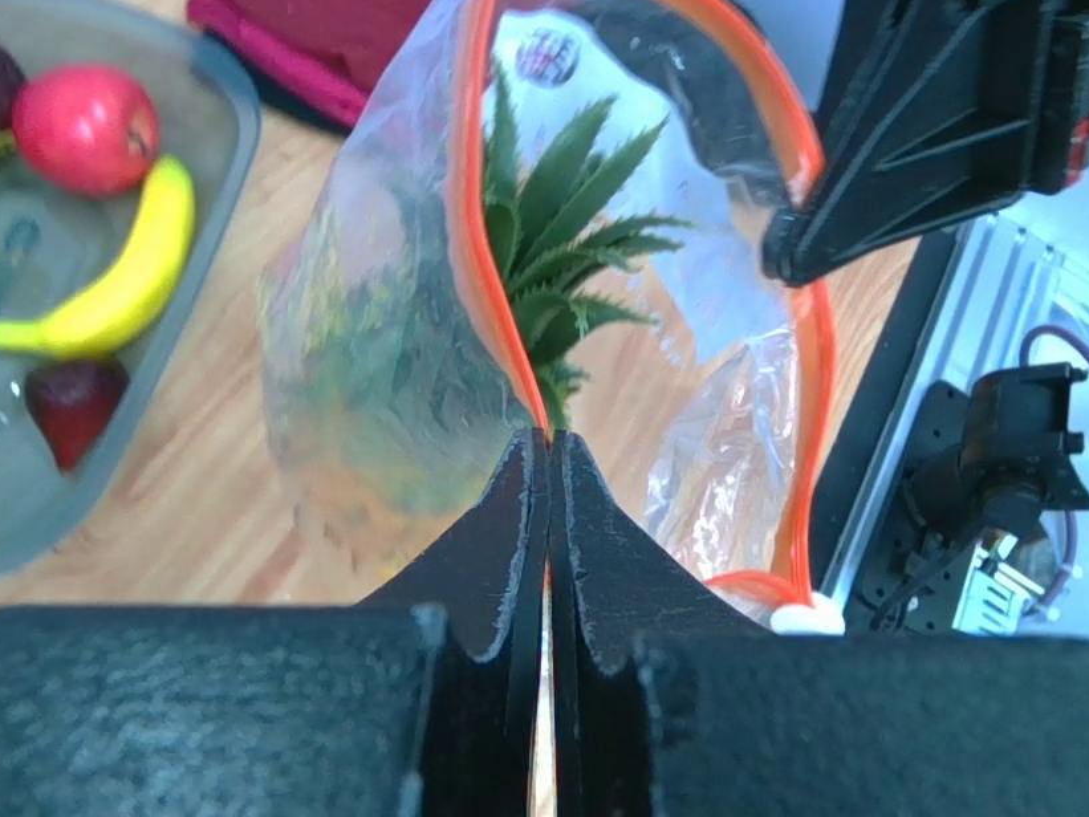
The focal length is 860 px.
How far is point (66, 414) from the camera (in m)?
0.46
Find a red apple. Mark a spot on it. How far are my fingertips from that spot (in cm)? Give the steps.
Where the fingertips would meet: at (550, 457), depth ~ 14.9 cm
Red apple: at (85, 118), depth ~ 51.1 cm
Ahead = object depth - fingertip depth = 51.1 - 14.9 = 36.2 cm
Right of the fingertips ~ -28.0 cm
Down from the fingertips ~ -15.6 cm
Straight-line distance = sqrt(ahead**2 + right**2 + down**2) = sqrt(36.2**2 + (-28.0)**2 + (-15.6)**2) = 48.4 cm
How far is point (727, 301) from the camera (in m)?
0.24
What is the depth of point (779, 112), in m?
0.23
